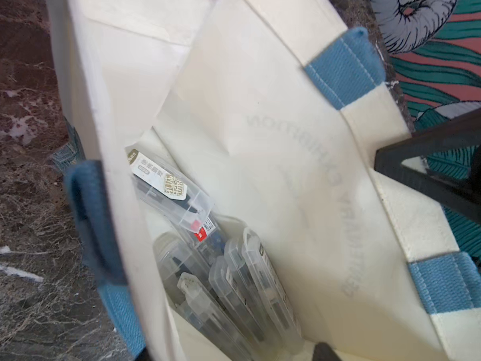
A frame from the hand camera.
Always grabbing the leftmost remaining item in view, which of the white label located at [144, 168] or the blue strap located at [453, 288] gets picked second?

The blue strap

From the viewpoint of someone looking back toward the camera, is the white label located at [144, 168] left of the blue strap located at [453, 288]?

No

